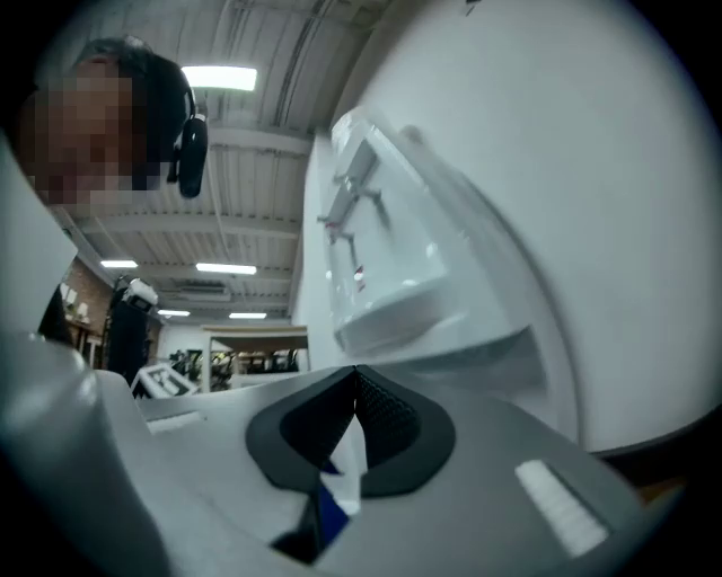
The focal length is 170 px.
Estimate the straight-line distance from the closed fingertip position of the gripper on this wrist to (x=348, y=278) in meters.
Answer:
0.256

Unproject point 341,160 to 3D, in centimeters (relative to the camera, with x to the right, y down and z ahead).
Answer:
(-4.5, -28.9, 34.3)

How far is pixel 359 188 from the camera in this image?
248 mm

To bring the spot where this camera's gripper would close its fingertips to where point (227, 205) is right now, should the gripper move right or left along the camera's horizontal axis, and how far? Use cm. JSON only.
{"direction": "left", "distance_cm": 209.2}

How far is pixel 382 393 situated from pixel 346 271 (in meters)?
0.299

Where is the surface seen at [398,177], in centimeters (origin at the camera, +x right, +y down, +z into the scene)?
(4.4, -12.6, 17.8)

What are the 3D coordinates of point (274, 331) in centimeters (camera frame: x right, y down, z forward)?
(-64.8, 35.3, 118.5)

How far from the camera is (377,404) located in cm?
8.2

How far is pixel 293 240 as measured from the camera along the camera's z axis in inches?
122.88

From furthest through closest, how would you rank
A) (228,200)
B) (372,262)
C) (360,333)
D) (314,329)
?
(228,200)
(314,329)
(372,262)
(360,333)

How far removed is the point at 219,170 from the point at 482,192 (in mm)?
2888

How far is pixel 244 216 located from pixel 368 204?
304.3 cm

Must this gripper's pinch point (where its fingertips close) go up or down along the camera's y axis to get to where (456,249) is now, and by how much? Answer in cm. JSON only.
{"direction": "up", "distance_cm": 8.0}

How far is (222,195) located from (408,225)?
305.0cm

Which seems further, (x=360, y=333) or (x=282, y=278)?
(x=282, y=278)

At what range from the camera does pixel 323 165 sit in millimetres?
1032

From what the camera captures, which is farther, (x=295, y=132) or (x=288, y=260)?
(x=288, y=260)

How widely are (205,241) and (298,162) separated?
2.290 metres

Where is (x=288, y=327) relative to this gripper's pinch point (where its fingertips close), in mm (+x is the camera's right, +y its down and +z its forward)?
(-552, 274, 1133)

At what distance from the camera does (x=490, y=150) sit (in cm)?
29.2

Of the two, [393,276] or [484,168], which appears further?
[484,168]

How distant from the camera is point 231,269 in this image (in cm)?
273.6

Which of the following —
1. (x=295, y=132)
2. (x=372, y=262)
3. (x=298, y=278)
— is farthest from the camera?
(x=298, y=278)

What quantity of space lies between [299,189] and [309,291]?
6.863 feet

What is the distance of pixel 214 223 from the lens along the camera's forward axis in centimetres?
216.1

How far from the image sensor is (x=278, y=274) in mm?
3831

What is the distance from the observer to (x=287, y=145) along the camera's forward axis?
1.453 m
